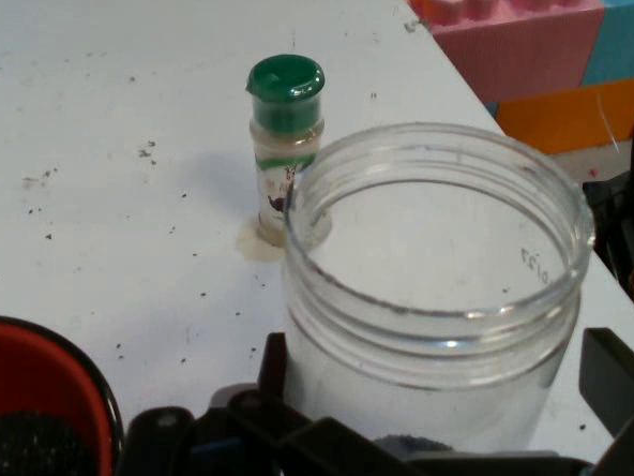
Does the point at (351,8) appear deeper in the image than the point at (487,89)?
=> no
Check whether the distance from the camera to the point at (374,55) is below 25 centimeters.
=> no
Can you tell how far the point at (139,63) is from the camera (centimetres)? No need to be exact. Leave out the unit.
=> 51
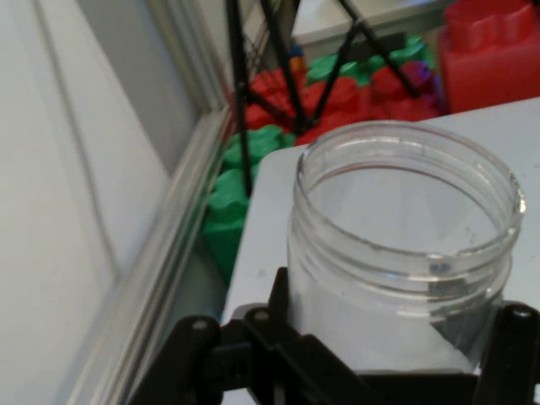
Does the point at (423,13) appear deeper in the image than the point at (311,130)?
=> yes
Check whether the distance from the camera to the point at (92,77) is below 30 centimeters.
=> no
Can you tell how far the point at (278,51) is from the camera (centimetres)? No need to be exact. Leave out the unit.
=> 88
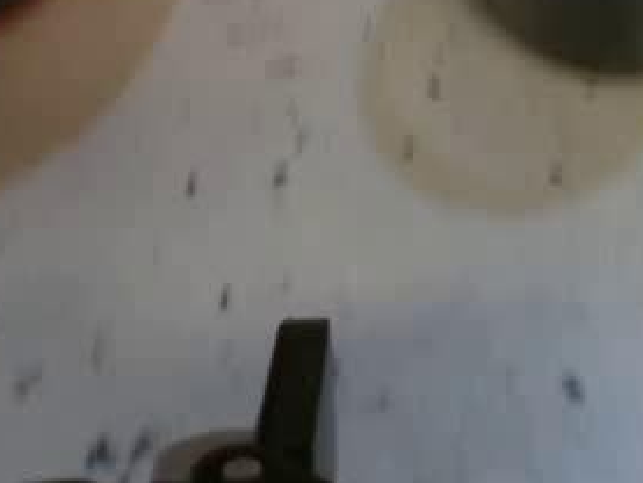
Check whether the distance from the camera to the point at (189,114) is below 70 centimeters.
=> yes
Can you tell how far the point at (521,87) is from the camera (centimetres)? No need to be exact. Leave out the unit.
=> 32
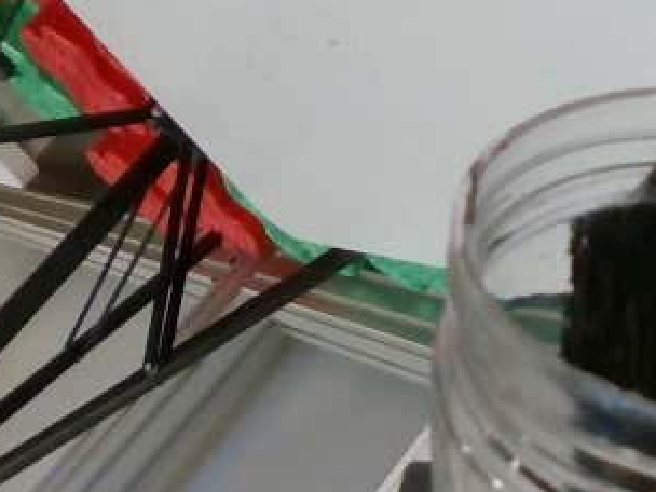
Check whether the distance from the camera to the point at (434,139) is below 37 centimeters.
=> no
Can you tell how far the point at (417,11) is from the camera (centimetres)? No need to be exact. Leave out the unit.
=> 49
